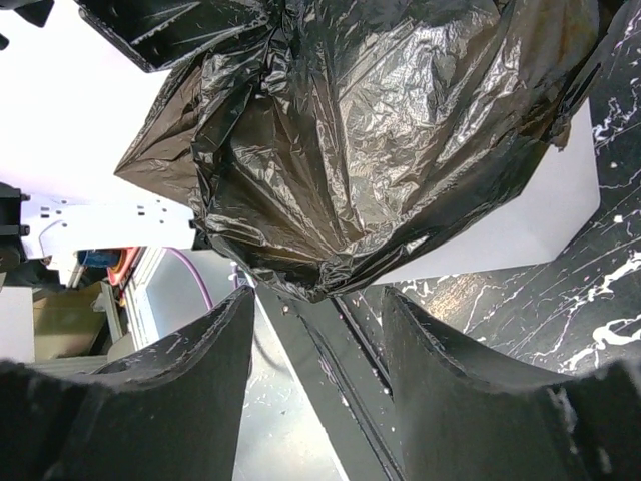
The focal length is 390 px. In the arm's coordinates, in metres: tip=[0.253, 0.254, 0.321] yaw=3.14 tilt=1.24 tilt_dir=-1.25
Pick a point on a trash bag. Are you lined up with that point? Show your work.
Trash bag: at (331, 147)
Where the gripper would land if lowered straight down: (341, 298)
Gap right in the picture ≈ -0.017 m
Gap up in the picture ≈ 0.078 m
Picture right, in the arm's axes = (cos(yaw), sin(yaw)) = (cos(3.14), sin(3.14)) = (-1.000, 0.002)
Picture up, in the arm's axes = (-sin(yaw), cos(yaw)) = (-0.002, -1.000)
Move = gap right · picture right + gap up · picture up = -0.017 · (-1.000, 0.002) + 0.078 · (-0.002, -1.000) = (0.017, -0.078) m
New position = tip + move = (0.253, 0.254) + (0.017, -0.078) = (0.270, 0.176) m
Distance to move = √(0.017² + (-0.078)²) = 0.080 m
Lined up (within 0.02 m)? 0.080 ≥ 0.02, so no
